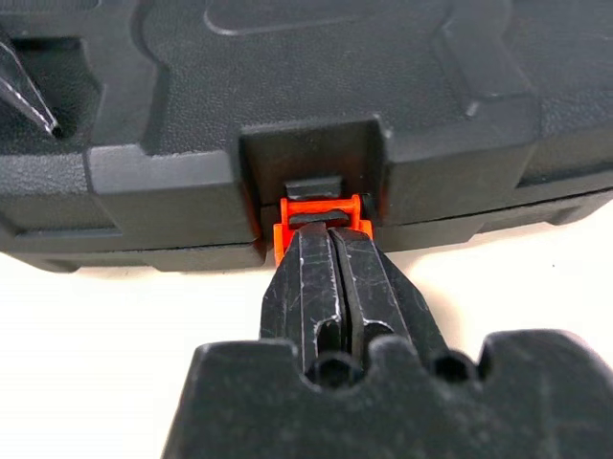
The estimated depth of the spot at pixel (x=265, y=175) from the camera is 100mm.
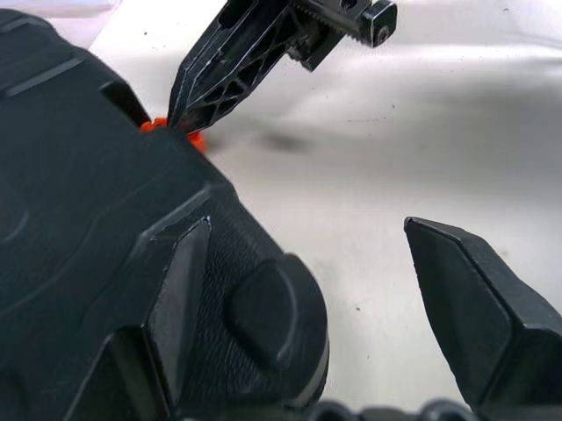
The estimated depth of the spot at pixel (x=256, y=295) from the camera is 93mm.
